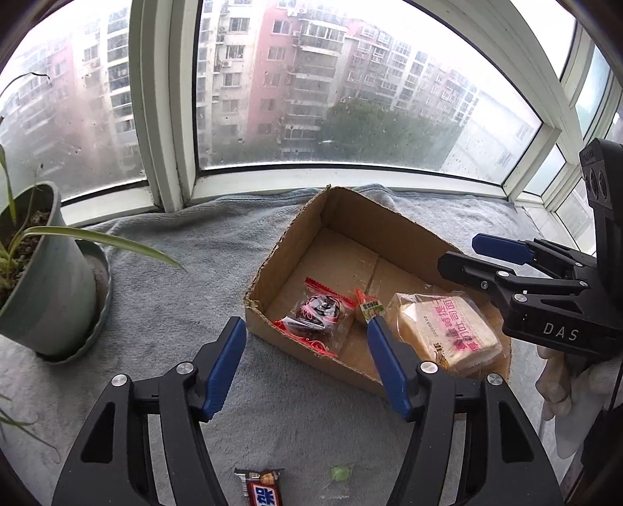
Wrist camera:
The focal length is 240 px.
What's the depth of the point at (266, 424) in this frame?
Answer: 16.0 cm.
What's the depth of the point at (335, 341) in this frame?
Answer: 20.9 cm.
What's the depth of the point at (243, 253) in this frame?
Answer: 25.2 cm.
